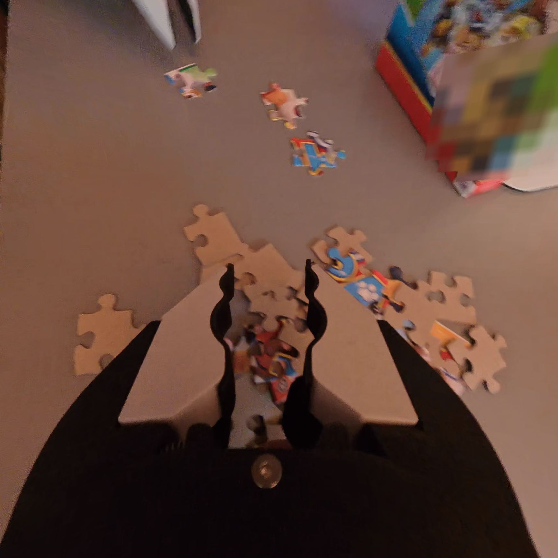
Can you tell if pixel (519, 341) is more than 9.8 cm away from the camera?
Yep.
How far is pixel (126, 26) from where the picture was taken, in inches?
10.8 in.
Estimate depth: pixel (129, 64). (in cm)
25.6 cm.
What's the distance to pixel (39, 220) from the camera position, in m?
0.188 m.
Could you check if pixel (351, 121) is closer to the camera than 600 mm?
Yep.
